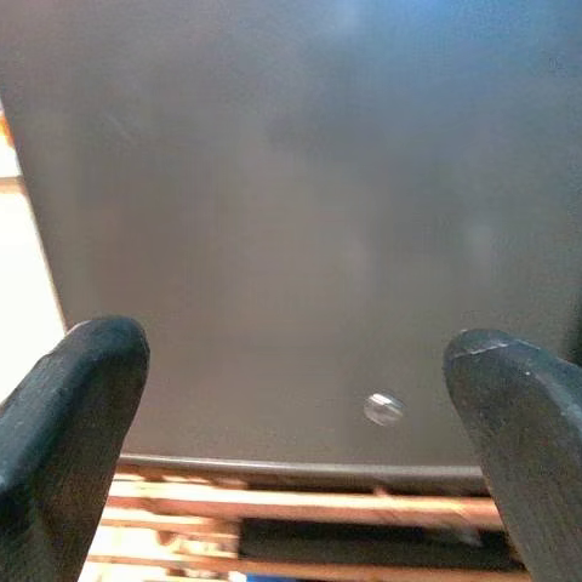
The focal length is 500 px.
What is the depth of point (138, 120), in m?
0.23
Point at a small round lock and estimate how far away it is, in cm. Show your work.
Position in the image: (383, 410)
Edges: (364, 404), (402, 416)
Span in the image = √((402 − 364)² + (416 − 404)²) = 40 px
Real span ≈ 2.6 cm
Depth = focal length × real span / span in the image = 500 × 2.6 / 40 = 32.5 cm
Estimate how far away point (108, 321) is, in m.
0.09
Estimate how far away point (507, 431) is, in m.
0.08
